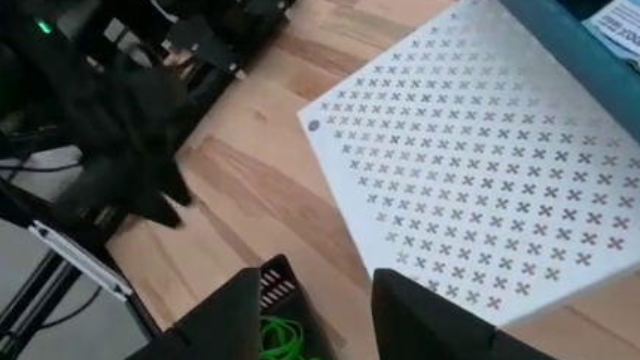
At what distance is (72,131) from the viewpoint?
38.1 cm

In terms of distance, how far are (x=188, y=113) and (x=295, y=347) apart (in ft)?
1.225

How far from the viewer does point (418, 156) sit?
32.8 centimetres

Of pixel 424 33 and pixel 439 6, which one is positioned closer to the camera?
pixel 424 33

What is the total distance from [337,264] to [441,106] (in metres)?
0.204

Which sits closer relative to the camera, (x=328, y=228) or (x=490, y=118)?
(x=490, y=118)

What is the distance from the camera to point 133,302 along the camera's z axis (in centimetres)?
57.7

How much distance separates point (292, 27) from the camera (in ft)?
2.221

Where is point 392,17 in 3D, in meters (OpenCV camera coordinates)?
(0.083, -0.192, 0.595)

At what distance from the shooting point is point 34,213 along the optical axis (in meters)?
0.570

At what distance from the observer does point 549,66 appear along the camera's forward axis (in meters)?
0.314

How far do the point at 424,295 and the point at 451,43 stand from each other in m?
0.299

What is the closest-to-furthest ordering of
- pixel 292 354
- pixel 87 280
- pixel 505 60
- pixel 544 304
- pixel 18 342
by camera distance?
1. pixel 544 304
2. pixel 505 60
3. pixel 292 354
4. pixel 18 342
5. pixel 87 280

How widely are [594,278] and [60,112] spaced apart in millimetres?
379

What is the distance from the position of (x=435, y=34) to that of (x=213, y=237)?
13.38 inches

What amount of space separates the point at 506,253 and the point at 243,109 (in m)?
0.447

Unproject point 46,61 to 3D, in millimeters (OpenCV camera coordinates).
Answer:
(-211, -92, 360)

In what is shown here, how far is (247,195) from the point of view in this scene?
1.888ft

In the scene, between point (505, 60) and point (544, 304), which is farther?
point (505, 60)

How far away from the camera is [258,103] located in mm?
641

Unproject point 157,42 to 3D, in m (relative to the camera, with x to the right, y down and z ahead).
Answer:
(-0.344, -0.289, 1.004)

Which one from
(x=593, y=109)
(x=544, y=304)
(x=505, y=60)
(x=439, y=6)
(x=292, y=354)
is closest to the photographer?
(x=544, y=304)

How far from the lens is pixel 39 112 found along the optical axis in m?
0.372
